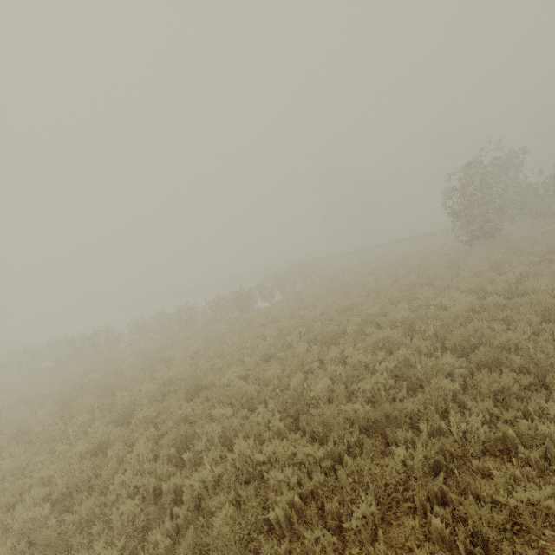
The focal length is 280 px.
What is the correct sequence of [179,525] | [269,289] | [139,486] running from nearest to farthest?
[179,525] < [139,486] < [269,289]

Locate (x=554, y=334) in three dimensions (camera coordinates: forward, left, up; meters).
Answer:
(6.52, -6.51, -1.34)

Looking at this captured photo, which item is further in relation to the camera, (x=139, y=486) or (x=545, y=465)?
(x=139, y=486)

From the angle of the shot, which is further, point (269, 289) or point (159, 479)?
point (269, 289)

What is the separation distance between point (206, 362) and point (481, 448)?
27.7 feet

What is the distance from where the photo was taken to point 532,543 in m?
3.06

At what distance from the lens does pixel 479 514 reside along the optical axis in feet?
10.2

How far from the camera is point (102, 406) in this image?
359 inches

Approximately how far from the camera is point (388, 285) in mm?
14945

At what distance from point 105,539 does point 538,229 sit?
27.0 meters

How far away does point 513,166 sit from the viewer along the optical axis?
20453 millimetres

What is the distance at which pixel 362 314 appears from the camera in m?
11.3

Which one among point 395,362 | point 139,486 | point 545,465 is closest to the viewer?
point 545,465

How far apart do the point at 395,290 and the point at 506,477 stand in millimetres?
10391

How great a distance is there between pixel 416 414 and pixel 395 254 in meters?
21.7

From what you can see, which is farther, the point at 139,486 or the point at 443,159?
the point at 443,159

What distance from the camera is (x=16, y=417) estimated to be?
32.7ft

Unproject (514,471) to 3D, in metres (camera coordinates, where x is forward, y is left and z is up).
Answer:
(3.68, -3.14, -2.57)

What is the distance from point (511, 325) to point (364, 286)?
8925 millimetres

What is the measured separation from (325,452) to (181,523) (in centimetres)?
248

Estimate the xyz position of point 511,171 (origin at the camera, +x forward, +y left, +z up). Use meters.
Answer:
(20.25, -17.05, 7.75)

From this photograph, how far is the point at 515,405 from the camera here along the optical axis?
4754 millimetres
